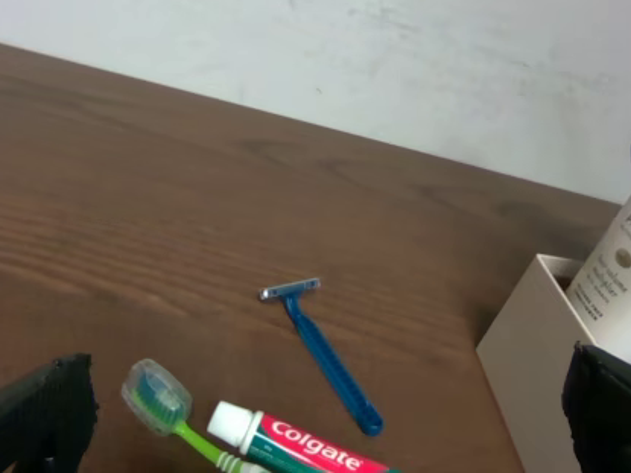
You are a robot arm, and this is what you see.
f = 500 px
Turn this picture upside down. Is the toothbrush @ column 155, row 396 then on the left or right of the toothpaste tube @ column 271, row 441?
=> Right
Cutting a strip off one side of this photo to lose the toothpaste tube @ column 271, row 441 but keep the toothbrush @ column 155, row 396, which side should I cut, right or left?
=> Right
